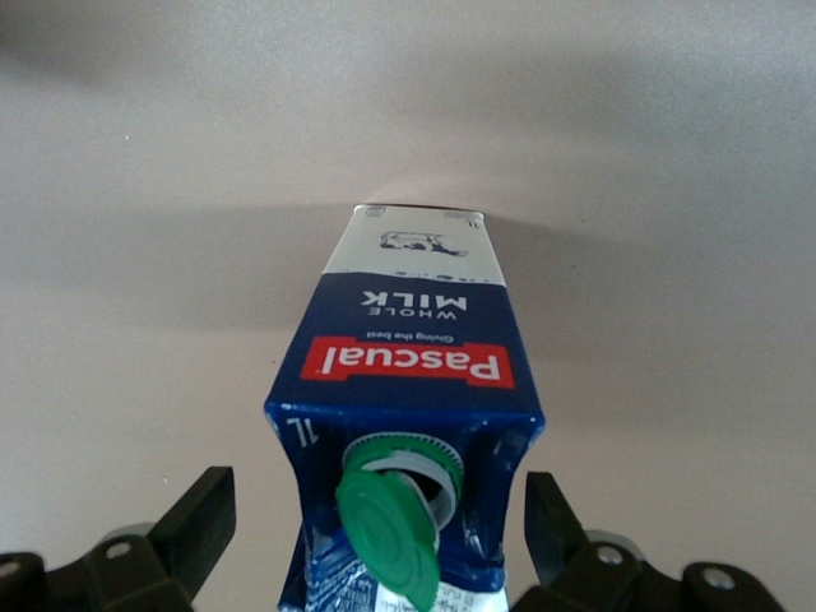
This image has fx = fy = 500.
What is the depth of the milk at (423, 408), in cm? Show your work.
Physical span ≈ 6.8 cm
Endpoints: (264, 408), (541, 408)
Span in the image = 541 − 264 = 277 px
Depth = focal length × physical span ÷ span in the image = 500 × 6.8 ÷ 277 = 12.3 cm
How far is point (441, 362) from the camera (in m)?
0.137
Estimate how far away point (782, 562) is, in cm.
42.1
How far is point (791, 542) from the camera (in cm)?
41.0
